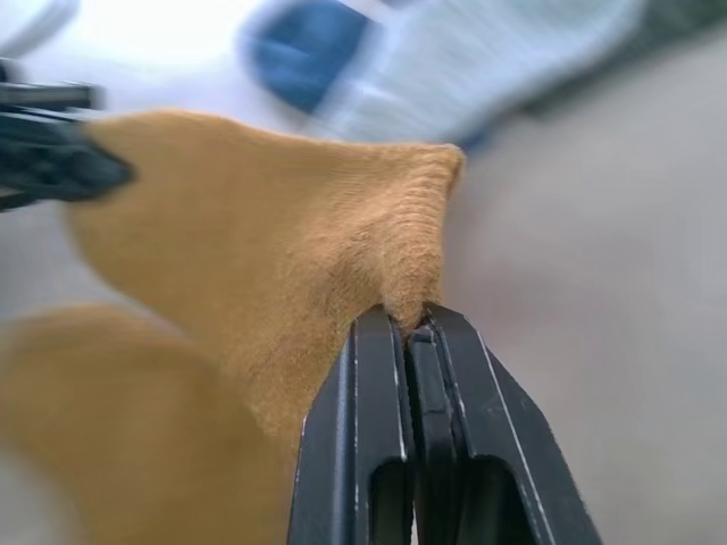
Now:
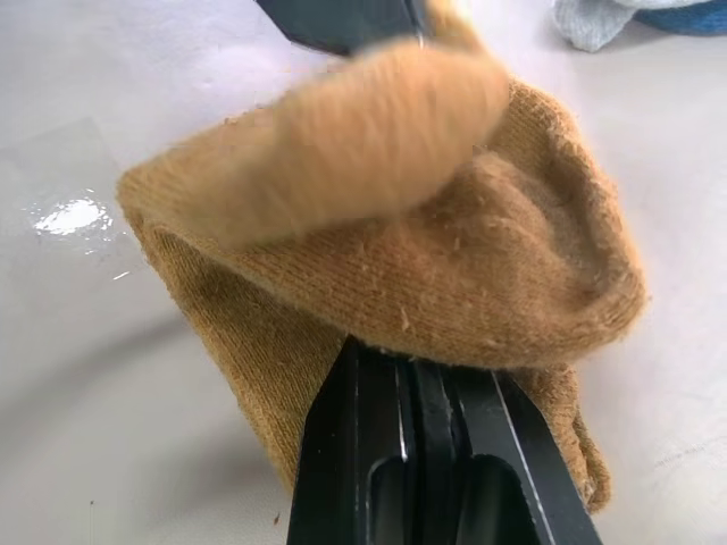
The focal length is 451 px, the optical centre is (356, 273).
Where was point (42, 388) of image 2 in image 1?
out of view
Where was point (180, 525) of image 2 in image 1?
out of view
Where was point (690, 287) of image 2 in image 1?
hidden
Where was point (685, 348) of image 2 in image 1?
hidden
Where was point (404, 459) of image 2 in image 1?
on the gripper
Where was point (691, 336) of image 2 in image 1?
hidden
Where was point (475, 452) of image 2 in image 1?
on the gripper
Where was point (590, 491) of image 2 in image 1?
out of view
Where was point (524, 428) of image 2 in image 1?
on the gripper
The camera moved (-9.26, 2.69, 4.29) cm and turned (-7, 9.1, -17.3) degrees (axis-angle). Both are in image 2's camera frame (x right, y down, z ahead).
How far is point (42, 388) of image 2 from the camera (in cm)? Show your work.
Same point in image 1: out of view, so can't triangulate
Depth ≈ 10.6 cm
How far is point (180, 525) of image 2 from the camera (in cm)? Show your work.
Same point in image 1: out of view, so can't triangulate
Depth ≈ 9.4 cm
